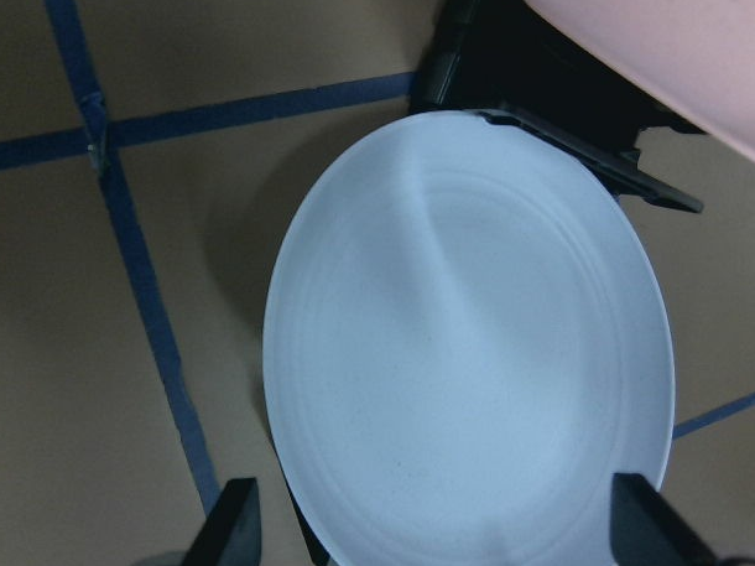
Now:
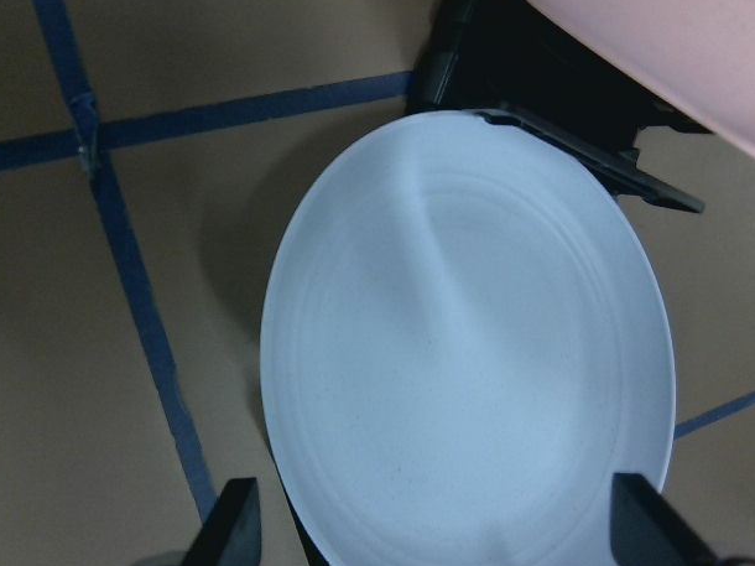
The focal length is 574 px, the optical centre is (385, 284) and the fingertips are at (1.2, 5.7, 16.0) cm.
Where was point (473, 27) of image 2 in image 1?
[475, 29]
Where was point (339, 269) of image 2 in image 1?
[341, 266]
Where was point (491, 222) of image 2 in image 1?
[492, 218]
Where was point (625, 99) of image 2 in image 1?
[623, 100]
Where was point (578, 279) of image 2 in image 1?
[578, 278]
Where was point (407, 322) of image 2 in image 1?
[408, 319]
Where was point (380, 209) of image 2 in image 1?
[382, 208]
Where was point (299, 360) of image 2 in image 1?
[298, 352]
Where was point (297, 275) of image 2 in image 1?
[299, 272]
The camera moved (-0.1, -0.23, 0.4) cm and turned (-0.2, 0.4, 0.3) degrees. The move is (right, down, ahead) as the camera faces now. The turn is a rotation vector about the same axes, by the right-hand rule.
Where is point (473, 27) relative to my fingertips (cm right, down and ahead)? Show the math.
Same point in image 1: (475, 29)
Lens distortion: small
With the camera's turn undone = (475, 29) rotated by (0.2, -0.4, -0.3) degrees = (470, 26)
Parallax in x = 470 - 473 = -3 px, too small to triangulate
Depth by eye ≈ 23.5 cm
Right of the camera = (x - centre x) * depth / focal length = (473 - 385) * 23.5 / 574 = 3.6 cm
Down from the camera = (y - centre y) * depth / focal length = (27 - 284) * 23.5 / 574 = -10.5 cm
Offset = (right, down, depth) - fingertips = (3.6, -10.5, 23.5) - (1.2, 5.7, 16.0) = (2.4, -16.2, 7.5) cm
Between the fingers? no
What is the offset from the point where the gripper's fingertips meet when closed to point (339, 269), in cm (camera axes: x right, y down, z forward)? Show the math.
Same point in image 1: (341, 266)
Lens distortion: small
With the camera's turn undone = (341, 266) rotated by (0.2, -0.4, -0.3) degrees = (337, 264)
Parallax in y = 264 - 269 = -5 px, too small to triangulate
Depth by eye ≈ 22.2 cm
Right of the camera = (x - centre x) * depth / focal length = (339 - 385) * 22.2 / 574 = -1.8 cm
Down from the camera = (y - centre y) * depth / focal length = (269 - 284) * 22.2 / 574 = -0.6 cm
Offset = (right, down, depth) - fingertips = (-1.8, -0.6, 22.2) - (1.2, 5.7, 16.0) = (-3.0, -6.3, 6.2) cm
Between the fingers? no
